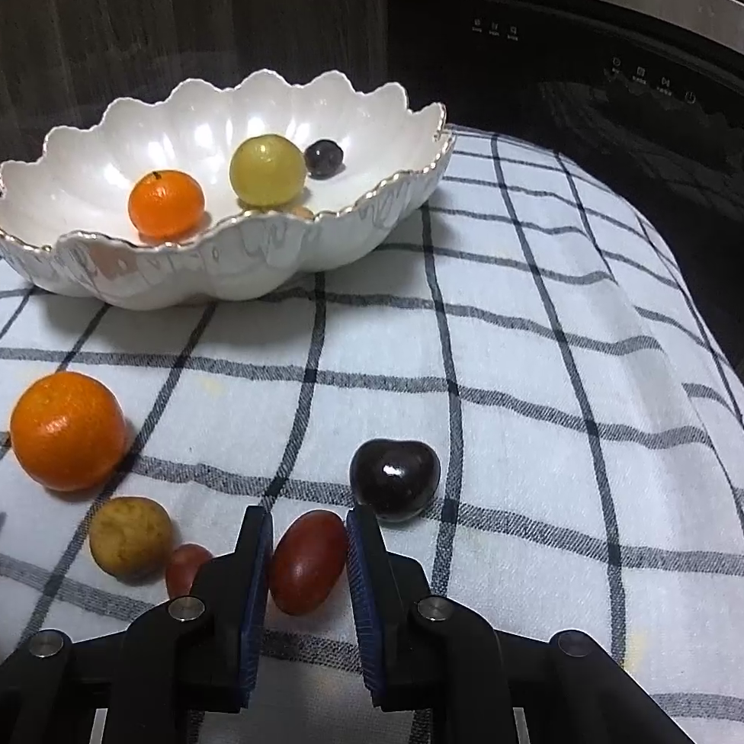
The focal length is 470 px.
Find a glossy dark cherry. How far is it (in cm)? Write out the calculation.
Location: (396, 478)
Edges: (350, 479), (439, 479)
Size in pixels = 439 − 350 = 89 px
True size ≈ 2.8 cm
Depth = focal length × true size / size in pixels = 470 × 2.8 / 89 = 14.8 cm
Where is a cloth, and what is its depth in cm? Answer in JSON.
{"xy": [616, 495], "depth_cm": 14.2}
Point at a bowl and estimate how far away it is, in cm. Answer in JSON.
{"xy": [57, 219], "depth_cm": 26.8}
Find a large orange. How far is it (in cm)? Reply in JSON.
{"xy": [65, 422], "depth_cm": 14.4}
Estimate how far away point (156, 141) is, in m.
0.327
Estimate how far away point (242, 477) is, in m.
0.162
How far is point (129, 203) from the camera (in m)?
0.249
